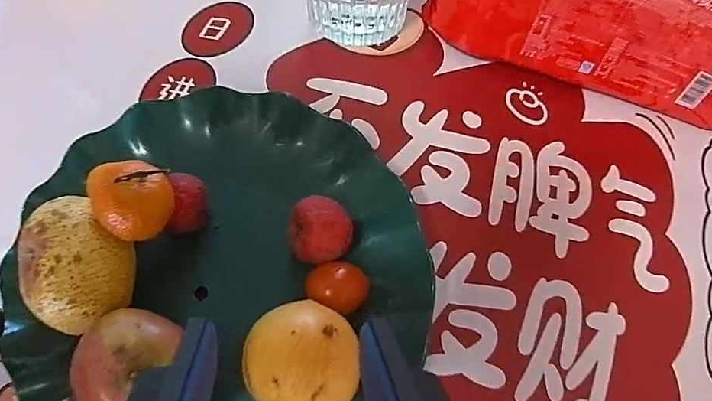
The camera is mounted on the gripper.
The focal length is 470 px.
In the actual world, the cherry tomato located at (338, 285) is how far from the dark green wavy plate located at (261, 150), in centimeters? Approximately 9.5 cm
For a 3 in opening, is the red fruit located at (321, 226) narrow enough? Yes
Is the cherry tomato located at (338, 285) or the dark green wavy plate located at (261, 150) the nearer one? The cherry tomato
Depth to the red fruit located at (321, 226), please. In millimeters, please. Approximately 230 mm
